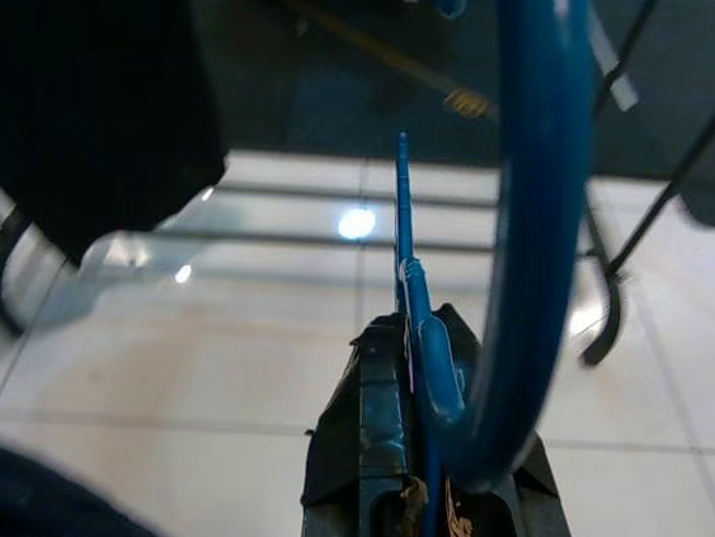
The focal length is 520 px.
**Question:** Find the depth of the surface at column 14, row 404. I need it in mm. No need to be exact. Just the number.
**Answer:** 768

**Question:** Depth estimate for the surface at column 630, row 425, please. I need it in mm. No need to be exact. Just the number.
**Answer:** 808

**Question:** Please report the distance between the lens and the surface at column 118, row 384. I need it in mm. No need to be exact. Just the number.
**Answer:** 794

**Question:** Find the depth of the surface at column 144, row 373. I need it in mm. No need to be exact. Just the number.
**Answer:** 804

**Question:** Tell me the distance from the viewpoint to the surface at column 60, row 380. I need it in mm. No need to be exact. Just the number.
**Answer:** 792

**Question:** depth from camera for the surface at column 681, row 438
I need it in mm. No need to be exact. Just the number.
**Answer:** 805

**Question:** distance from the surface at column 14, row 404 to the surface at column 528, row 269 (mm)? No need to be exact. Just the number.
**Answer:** 913

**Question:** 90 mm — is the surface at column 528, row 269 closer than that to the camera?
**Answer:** yes

